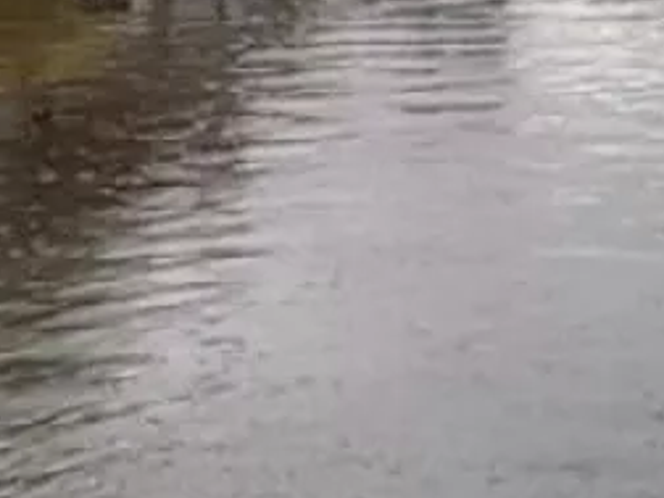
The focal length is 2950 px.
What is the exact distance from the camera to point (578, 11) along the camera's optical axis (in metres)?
14.1

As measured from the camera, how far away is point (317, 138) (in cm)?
1069

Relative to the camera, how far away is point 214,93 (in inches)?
471

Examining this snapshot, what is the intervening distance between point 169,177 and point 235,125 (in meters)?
1.11

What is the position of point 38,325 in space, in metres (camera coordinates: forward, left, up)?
(7.91, 0.79, -0.21)

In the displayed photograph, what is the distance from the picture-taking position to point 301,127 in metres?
10.9

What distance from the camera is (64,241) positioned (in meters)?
9.04

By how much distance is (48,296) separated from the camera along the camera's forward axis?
826 centimetres

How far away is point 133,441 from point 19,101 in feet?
17.8

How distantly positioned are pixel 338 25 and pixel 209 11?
1127 mm

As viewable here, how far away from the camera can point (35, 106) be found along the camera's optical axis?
11.8 m

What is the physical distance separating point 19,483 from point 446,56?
21.1ft

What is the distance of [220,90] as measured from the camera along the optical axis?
12016 mm

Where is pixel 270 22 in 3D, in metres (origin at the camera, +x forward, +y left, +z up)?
(14.35, 0.30, 1.10)

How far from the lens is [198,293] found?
26.9 ft

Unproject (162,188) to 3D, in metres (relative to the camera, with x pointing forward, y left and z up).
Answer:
(9.86, 0.57, 0.20)

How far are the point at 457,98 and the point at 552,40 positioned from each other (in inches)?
68.2
